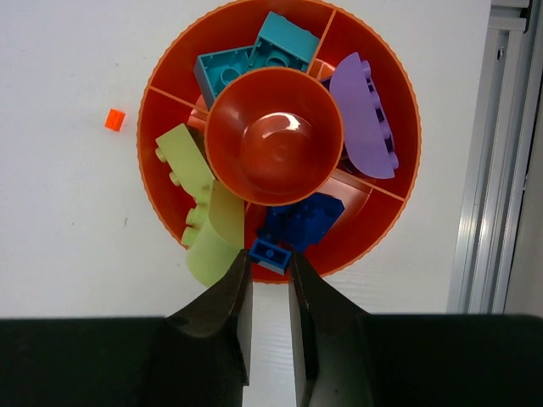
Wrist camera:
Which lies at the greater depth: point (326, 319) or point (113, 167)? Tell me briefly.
Point (113, 167), I'd say.
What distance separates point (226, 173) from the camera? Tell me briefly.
Point (226, 173) sits about 16.4 centimetres away.
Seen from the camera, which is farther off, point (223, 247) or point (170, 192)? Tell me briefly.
Point (170, 192) is deeper.
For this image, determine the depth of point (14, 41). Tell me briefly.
Point (14, 41) sits about 26.8 centimetres away.
